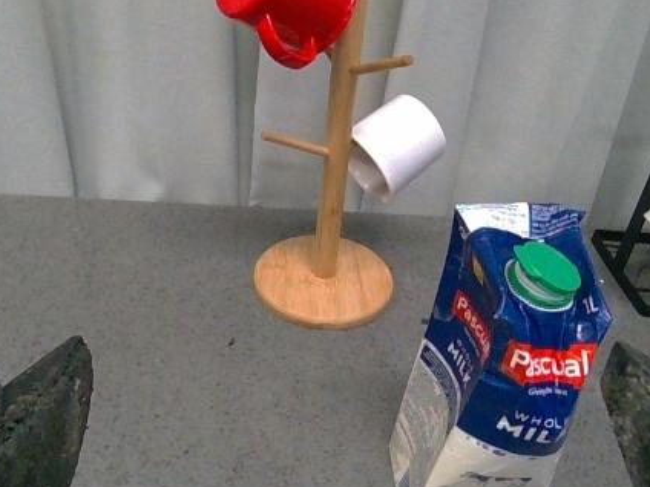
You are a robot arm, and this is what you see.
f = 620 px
camera-relative depth of the milk versus the white mug: farther or closer? Return JSON.
Answer: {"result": "closer"}
Tell me whether the milk is left or right of the wooden mug tree in the image. Return JSON.
Answer: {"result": "right"}
Would the fingers be to the left of the white mug in this picture? Return JSON.
Answer: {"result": true}
would the milk travel farther from the camera or closer to it on its way to the wooden mug tree? Return JSON.
Answer: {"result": "farther"}
On screen, is the milk positioned down or up compared with the wooden mug tree? Return JSON.
Answer: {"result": "down"}
